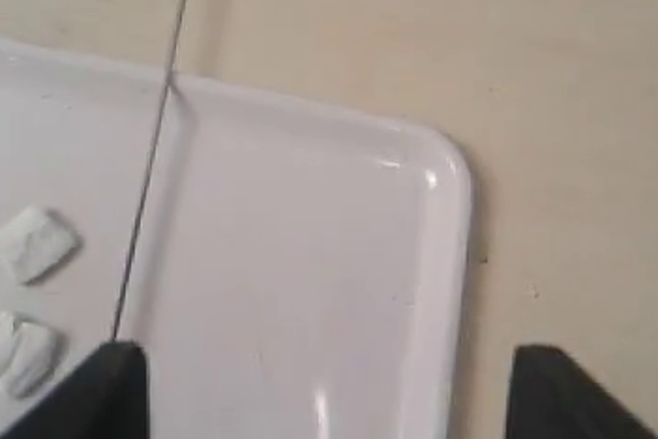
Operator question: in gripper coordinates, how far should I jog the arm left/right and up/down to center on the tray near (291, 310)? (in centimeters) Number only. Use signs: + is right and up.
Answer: -1.5, -11.5
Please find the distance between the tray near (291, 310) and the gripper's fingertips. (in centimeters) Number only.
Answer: 25.9
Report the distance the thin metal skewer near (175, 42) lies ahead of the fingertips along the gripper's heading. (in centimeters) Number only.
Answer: 31.4
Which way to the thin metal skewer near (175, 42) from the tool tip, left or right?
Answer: left
